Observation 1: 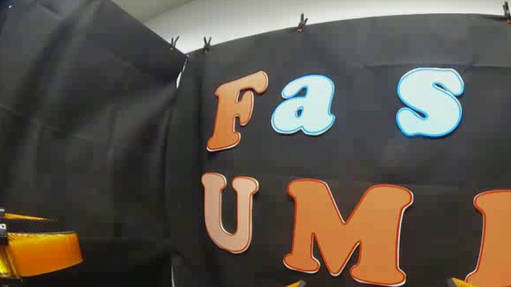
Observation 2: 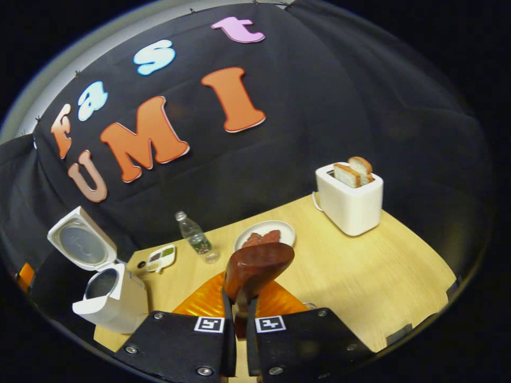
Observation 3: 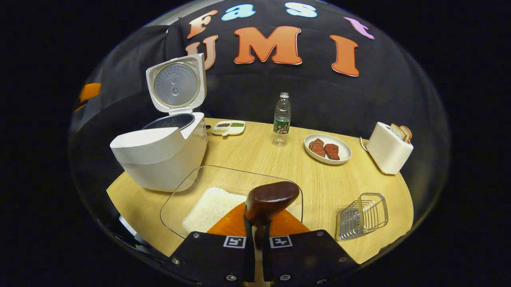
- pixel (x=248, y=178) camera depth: 33.7 cm
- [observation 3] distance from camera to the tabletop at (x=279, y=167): 38.2 cm
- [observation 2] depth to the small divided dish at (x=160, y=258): 59.0 cm
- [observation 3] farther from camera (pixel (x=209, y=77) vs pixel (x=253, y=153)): Pixel (x=209, y=77)
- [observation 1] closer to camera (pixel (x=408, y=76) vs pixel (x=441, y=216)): Pixel (x=441, y=216)
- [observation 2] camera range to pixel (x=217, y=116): 55.6 cm
